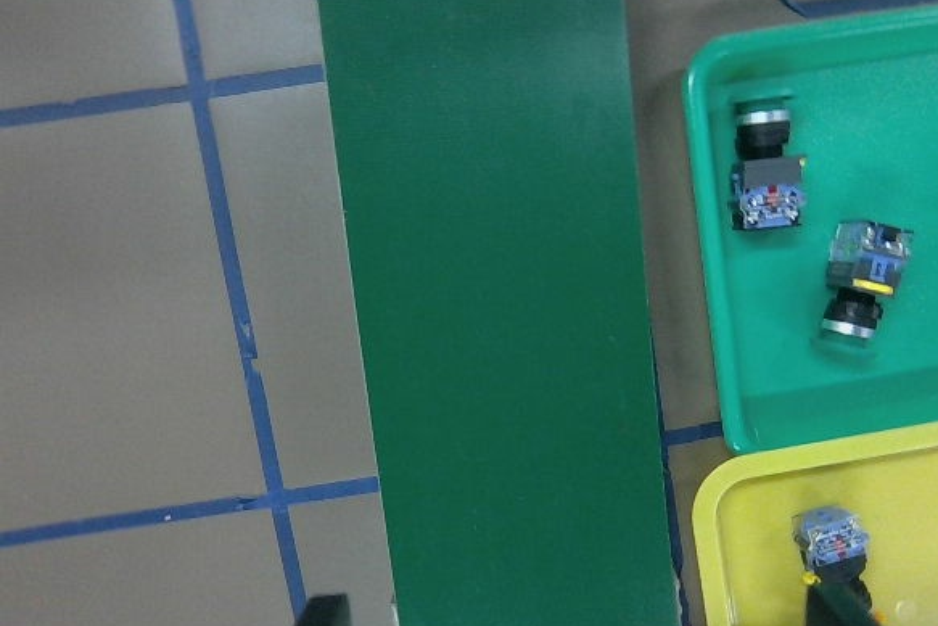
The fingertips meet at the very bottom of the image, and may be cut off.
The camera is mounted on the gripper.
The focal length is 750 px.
1. Moving forward 60 cm along where it's aimed, does the hand stay short of the green tray @ (909, 100)?
nope
2. Compute the x-y correction (end-effector frame, no approach) needed to point the gripper at the green tray @ (909, 100).
right 22.1 cm / up 16.7 cm
